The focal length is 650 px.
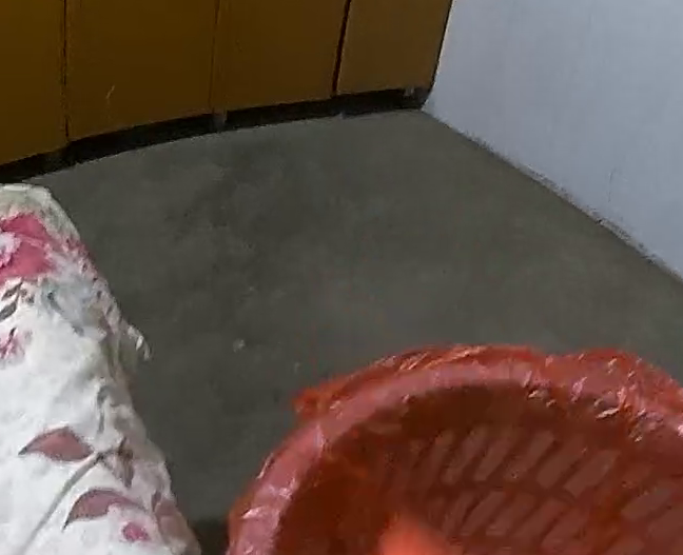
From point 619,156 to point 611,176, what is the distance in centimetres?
5.9

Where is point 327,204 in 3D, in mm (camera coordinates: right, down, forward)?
(-37, -173, 1540)

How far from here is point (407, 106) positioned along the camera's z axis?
2.198 meters

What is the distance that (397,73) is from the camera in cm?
202.2

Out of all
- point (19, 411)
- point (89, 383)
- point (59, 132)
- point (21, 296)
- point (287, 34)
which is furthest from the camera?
point (287, 34)

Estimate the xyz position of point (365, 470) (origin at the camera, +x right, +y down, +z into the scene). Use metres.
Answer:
(0.010, 0.088, 0.287)

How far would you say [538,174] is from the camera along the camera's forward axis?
179.1 centimetres

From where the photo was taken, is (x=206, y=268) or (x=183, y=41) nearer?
(x=206, y=268)

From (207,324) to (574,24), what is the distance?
120.1 centimetres

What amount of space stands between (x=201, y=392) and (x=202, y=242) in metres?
0.444

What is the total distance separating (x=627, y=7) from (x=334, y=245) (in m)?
0.930

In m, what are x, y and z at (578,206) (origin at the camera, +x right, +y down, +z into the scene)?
(0.632, -0.210, 1.687)

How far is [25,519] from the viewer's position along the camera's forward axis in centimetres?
22.5

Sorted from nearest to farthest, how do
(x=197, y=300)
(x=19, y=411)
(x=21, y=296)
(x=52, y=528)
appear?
(x=52, y=528), (x=19, y=411), (x=21, y=296), (x=197, y=300)

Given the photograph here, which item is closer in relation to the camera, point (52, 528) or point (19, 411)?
point (52, 528)

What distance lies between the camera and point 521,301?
1282mm

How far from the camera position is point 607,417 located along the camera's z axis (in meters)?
0.314

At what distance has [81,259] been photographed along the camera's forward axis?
448 millimetres

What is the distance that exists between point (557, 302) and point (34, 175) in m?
1.361

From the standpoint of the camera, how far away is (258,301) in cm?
121.7

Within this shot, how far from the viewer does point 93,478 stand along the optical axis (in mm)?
246

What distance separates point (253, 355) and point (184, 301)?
203 millimetres

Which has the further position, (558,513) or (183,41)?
(183,41)
